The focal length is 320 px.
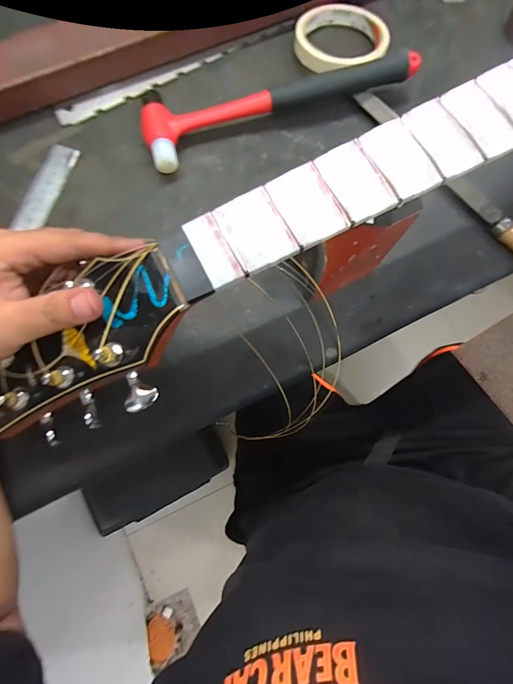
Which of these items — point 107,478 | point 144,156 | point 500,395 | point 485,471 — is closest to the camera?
point 500,395

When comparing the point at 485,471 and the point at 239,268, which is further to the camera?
the point at 485,471

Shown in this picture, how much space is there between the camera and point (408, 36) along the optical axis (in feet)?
1.109

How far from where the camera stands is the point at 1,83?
284 millimetres

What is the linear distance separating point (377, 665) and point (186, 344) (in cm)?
22.6

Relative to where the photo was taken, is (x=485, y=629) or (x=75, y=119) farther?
(x=75, y=119)

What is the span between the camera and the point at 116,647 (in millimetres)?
803

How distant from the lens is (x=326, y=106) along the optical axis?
31.7cm

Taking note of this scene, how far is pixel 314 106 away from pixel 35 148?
0.894 feet

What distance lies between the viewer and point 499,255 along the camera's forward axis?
0.289 m

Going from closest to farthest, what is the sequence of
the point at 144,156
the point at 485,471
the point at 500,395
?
the point at 500,395, the point at 144,156, the point at 485,471

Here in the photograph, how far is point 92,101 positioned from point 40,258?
0.741 ft

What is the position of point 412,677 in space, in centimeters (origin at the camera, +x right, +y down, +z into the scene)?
(7.1, 15.2, 14.6)

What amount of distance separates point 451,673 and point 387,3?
0.546 metres

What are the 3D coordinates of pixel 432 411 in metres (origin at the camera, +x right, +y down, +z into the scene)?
(0.237, 0.094, 0.435)

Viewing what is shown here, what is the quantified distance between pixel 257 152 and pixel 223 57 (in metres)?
0.116

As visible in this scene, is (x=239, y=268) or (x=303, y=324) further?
(x=303, y=324)

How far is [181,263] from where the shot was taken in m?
0.181

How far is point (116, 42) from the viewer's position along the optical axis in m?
0.292

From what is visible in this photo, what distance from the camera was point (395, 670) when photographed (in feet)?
0.490

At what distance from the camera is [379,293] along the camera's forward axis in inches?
11.16

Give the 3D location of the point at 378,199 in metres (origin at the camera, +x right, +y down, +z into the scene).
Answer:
(0.069, -0.081, 0.183)

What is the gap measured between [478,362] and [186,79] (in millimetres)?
366
